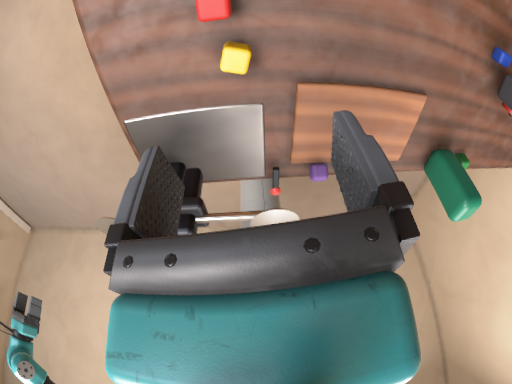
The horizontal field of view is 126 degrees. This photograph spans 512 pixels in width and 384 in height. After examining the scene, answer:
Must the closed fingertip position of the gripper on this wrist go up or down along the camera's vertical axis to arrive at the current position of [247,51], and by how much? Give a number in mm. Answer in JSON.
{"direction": "up", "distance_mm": 129}

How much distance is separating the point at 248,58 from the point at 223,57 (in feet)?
0.090

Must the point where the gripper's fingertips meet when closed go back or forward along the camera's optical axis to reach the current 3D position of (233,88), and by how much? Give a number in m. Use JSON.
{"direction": "forward", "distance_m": 0.156}

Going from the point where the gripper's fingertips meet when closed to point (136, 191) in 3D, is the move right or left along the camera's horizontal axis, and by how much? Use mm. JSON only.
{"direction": "left", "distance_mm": 52}

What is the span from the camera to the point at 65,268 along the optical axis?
183.8 centimetres

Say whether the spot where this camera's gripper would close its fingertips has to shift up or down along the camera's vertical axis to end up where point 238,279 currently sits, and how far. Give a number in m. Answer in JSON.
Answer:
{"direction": "down", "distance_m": 0.046}

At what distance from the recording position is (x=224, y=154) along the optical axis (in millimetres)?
377

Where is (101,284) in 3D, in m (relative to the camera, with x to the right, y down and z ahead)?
(-1.476, 0.884, 1.763)

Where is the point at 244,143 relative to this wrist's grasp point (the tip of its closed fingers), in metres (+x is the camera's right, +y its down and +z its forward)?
(-0.014, -0.054, 0.231)

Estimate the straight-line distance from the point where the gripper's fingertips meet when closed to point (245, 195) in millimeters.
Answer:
818

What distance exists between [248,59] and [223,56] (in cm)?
2.8

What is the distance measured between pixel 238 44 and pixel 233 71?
0.033 m

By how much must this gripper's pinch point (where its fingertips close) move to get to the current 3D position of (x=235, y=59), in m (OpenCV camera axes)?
(-0.018, -0.121, 0.095)

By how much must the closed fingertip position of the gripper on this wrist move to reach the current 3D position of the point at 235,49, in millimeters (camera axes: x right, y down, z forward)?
(-18, -130, 87)

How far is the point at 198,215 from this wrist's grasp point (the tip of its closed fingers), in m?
0.174

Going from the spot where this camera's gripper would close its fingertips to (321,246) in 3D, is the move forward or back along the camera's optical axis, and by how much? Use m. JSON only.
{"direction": "back", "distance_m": 0.068}

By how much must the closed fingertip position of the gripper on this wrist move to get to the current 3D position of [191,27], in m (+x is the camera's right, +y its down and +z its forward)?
(-0.070, -0.167, 0.085)

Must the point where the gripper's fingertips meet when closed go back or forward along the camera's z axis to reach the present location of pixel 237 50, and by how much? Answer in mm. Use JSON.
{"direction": "forward", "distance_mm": 88}

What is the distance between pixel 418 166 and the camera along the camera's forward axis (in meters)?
0.419

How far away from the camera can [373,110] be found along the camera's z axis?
0.304 metres
